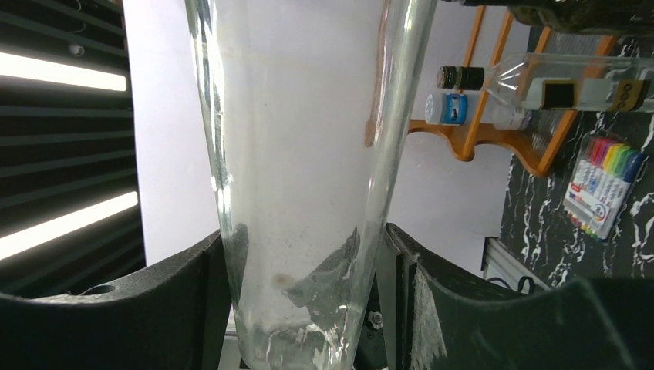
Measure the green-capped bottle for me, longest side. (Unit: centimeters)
Not in the image
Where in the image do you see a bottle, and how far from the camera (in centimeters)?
[301, 139], 8.4 centimeters
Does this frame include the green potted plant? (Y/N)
N
